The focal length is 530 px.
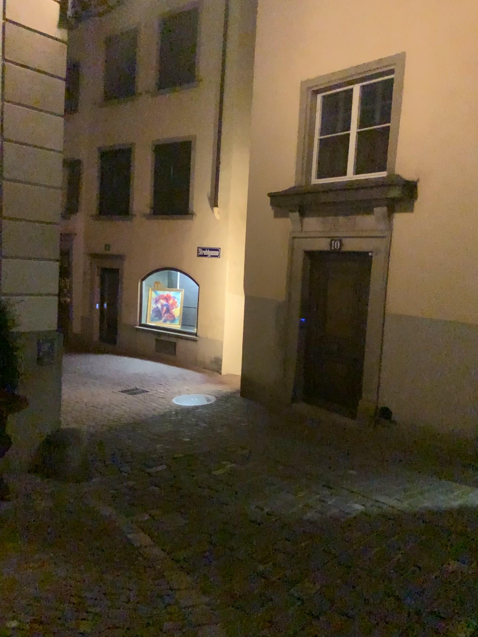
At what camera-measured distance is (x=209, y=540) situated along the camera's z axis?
3.63 meters

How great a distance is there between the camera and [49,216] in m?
4.62

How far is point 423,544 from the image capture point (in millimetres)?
3643

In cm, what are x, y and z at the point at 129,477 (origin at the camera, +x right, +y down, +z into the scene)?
(-97, 149, 475)

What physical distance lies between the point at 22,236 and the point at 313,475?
3380 millimetres

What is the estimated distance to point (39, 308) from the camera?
4.66m

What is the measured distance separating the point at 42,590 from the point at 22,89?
12.4 feet

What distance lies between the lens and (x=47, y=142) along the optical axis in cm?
458

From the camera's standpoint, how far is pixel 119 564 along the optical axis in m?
3.19

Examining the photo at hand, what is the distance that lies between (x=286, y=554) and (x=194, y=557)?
0.60m

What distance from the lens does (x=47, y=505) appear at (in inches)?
156

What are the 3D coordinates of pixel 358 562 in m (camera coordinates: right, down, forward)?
(0.77, 1.60, 3.37)

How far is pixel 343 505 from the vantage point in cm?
430

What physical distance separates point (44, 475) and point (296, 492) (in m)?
2.19

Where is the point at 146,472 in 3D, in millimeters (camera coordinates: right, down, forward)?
(-840, 1486, 4883)

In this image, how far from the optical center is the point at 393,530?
3.86 m
